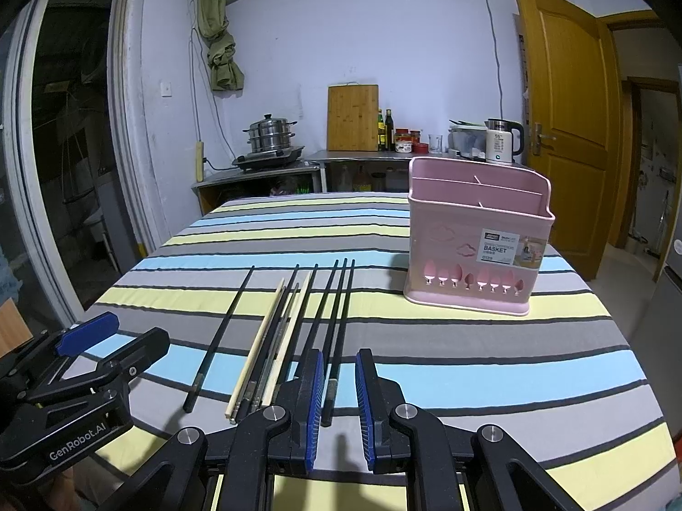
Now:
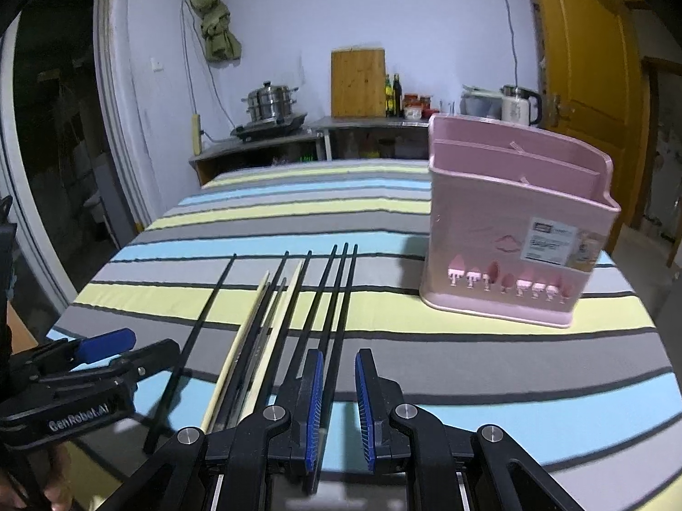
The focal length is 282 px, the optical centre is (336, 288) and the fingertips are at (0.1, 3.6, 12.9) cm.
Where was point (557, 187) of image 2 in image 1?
[505, 207]
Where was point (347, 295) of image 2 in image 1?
[348, 294]
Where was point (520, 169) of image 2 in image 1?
[477, 195]
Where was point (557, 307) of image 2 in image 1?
[512, 298]
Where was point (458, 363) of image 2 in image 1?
[434, 338]
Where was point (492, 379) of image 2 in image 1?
[461, 349]
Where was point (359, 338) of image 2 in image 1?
[359, 322]
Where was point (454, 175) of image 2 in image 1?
[426, 202]
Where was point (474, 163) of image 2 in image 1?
[442, 193]
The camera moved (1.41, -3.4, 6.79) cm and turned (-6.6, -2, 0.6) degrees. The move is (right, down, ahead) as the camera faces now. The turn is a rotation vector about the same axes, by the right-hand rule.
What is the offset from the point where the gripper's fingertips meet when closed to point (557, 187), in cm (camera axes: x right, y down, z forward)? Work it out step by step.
In image 1: (505, 207)
Lens distortion: too large to triangulate
Depth ≈ 15.5 cm
Right of the camera ≈ 16.9 cm
Down from the camera ≈ -7.8 cm
From the fingertips = (right, down, depth) - fingertips = (16.9, -7.8, 15.5) - (0.1, 3.6, 12.9) = (16.8, -11.4, 2.6) cm
Would the fingertips close on that exact spot? no
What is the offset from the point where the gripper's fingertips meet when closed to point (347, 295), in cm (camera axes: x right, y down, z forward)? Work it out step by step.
In image 1: (348, 294)
Lens distortion: small
With the camera's turn undone = (348, 294) rotated by (6.6, 2, -0.6) degrees = (358, 261)
Shift in y = 261 - 295 = -34 px
Pixels from centre = 261 - 288 = -27 px
Depth = (focal length × move down - pixels from centre × move ahead) / shift = (282 × (-3.4) - (-27) × 6.79) / (-34) = (-958.8 - (-183.33)) / (-34) = -775.47 / (-34) = 22.8 cm
Right of the camera = (x - centre x) × depth / focal length = (347 - 336) × 22.8 / 282 = 0.9 cm
Down from the camera = (y - centre y) × depth / focal length = (295 - 288) × 22.8 / 282 = 0.6 cm
From the fingertips = (right, down, depth) - fingertips = (0.9, 0.6, 22.8) - (0.1, 3.6, 12.9) = (0.8, -3.0, 9.9) cm
Would the fingertips close on that exact spot? no
